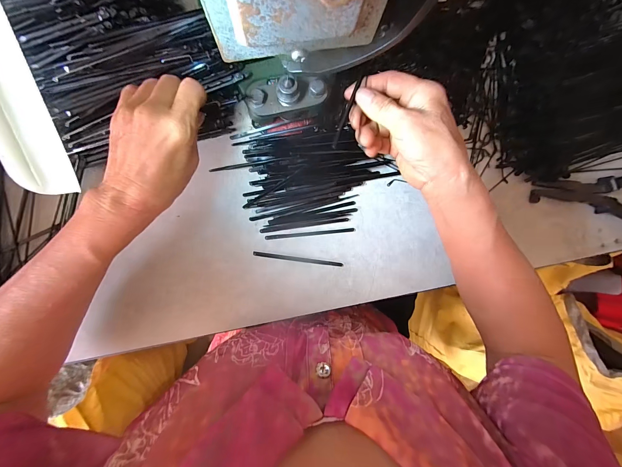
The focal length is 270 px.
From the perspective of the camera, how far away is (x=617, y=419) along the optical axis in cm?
59.8

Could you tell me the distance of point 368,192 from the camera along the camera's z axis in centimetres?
31.6

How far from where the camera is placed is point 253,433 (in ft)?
0.568

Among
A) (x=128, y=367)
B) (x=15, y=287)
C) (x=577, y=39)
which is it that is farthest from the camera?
(x=128, y=367)

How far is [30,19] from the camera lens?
0.253 m

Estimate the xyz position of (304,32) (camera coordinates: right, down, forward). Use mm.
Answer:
(-4, -105, 143)

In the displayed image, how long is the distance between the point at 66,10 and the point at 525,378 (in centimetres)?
52.3

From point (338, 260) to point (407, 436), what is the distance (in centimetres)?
17.0

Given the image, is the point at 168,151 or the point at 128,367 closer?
the point at 168,151

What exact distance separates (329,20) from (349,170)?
177 mm

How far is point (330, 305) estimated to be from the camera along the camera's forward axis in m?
0.310

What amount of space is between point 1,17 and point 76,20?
0.233 metres

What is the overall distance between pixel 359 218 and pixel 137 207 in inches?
8.53

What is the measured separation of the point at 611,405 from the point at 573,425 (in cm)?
66.9

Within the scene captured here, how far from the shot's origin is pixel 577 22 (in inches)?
10.47

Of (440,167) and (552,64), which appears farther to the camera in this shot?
(552,64)

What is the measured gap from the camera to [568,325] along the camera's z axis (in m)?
0.505

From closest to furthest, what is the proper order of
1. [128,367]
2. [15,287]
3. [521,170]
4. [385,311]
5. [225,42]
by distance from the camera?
[225,42], [15,287], [521,170], [385,311], [128,367]

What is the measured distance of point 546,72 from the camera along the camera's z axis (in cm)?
28.9

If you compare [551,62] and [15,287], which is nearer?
[15,287]

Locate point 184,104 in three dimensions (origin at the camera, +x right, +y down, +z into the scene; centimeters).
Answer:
(-9.5, -9.7, 20.6)

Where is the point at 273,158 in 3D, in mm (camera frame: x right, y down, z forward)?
(-41, -81, 299)

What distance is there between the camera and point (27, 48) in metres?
0.256
